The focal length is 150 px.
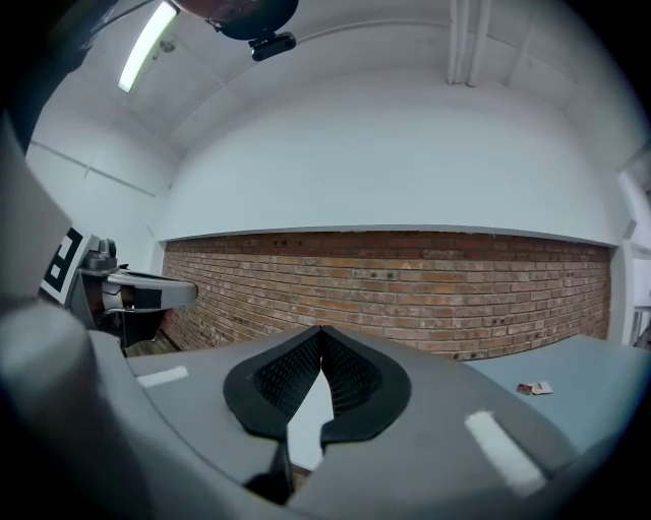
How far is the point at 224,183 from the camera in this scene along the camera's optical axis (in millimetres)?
1132

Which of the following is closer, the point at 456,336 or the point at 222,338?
the point at 456,336

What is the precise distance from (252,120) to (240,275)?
1.62 metres

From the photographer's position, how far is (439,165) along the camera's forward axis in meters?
0.61

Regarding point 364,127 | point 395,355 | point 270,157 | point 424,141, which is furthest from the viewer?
point 270,157

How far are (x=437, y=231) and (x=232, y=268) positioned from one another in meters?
1.39

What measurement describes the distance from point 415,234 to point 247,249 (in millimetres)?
1120

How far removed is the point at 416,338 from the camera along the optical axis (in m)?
0.64

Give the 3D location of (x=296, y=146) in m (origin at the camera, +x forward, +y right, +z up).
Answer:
(0.929, -0.198, 0.760)

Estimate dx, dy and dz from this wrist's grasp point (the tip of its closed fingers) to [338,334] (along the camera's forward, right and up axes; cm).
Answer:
(-1.2, 1.6, 0.0)

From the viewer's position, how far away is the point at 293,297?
35.18 inches

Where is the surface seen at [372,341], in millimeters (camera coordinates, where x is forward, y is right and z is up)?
(84, 29, -53)

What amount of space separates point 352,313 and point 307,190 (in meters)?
0.72

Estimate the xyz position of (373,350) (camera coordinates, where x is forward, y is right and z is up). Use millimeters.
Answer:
(74, 27, -53)

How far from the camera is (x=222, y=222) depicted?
1.03m

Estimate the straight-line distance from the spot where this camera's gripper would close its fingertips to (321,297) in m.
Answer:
0.75

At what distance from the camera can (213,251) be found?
123.4 centimetres

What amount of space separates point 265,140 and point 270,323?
1422mm

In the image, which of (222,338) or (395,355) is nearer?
(395,355)

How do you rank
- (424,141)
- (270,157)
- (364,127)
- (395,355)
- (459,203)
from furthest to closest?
(270,157) → (364,127) → (424,141) → (459,203) → (395,355)

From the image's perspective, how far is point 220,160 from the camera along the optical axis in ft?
4.14

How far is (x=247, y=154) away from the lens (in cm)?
109.9

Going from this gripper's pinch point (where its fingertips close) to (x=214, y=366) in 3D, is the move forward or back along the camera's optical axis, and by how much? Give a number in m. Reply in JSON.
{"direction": "back", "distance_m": 0.055}

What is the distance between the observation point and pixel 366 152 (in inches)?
29.64

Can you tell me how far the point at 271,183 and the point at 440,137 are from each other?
1.09 meters

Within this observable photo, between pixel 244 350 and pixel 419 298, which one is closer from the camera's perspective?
pixel 244 350

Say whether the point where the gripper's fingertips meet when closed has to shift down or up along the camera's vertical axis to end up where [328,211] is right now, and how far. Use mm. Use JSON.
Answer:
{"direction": "up", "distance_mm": 275}
